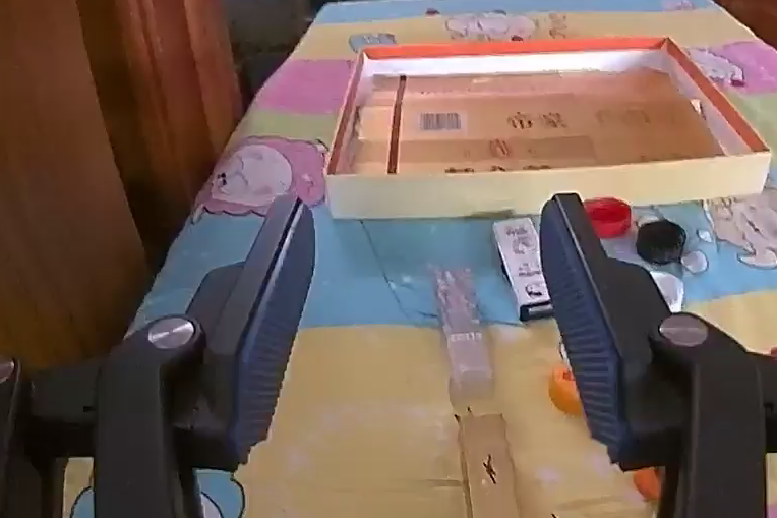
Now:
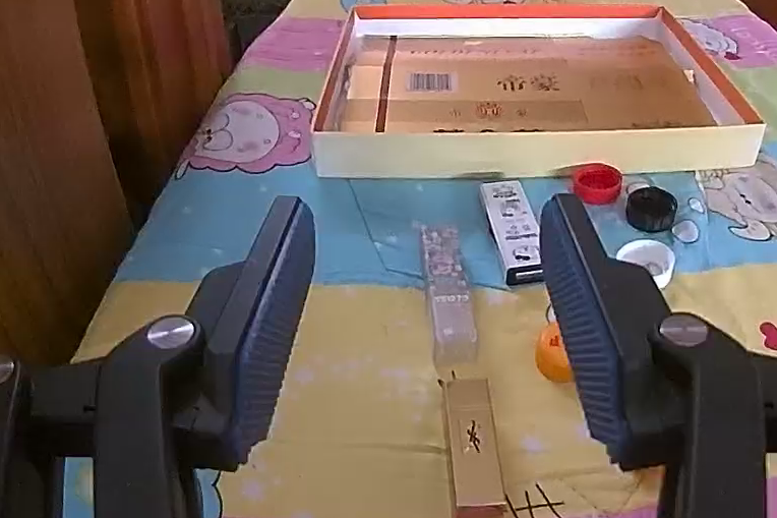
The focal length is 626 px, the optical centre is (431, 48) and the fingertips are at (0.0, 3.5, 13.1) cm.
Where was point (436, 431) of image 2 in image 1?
[454, 465]
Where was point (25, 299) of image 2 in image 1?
[47, 340]
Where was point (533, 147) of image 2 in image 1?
[543, 183]
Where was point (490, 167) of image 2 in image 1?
[502, 205]
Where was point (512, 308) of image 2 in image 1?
[525, 345]
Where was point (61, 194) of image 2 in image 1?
[80, 239]
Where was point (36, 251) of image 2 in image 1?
[59, 294]
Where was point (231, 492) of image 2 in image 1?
out of view
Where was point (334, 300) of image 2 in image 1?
[352, 342]
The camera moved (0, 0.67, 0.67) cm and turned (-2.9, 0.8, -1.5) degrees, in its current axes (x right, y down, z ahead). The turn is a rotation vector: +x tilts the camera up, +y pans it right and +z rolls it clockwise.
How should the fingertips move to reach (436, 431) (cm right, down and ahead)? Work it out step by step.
Match in image 1: (454, 465)
Lens distortion: too large to triangulate
Depth ≈ 21.8 cm
Right of the camera ≈ 0.2 cm
Down from the camera ≈ 15.4 cm
From the fingertips = (right, down, depth) - fingertips = (0.2, 15.4, 21.8) - (0.0, 3.5, 13.1) = (0.2, 11.9, 8.7) cm
Between the fingers? no
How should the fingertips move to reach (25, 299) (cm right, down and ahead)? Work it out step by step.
Match in image 1: (47, 340)
Lens distortion: noticeable, but triangulation still works here
Corrected for the turn = (47, 340) rotated by (2.9, -0.8, 1.5) degrees = (36, 295)
Parallax in x = 36 - 25 = 11 px
Pixels from centre = 36 - 431 = -395 px
Depth = (focal length · move right - pixels from centre · move ahead) / parallax = (626 · 0 - (-395) · 0.67) / 11 = (0 - (-264.65)) / 11 = 264.65 / 11 = 24.1 cm
Right of the camera ≈ -19.9 cm
Down from the camera ≈ 12.3 cm
From the fingertips = (right, down, depth) - fingertips = (-19.9, 12.3, 24.1) - (0.0, 3.5, 13.1) = (-19.9, 8.8, 11.0) cm
Between the fingers? no
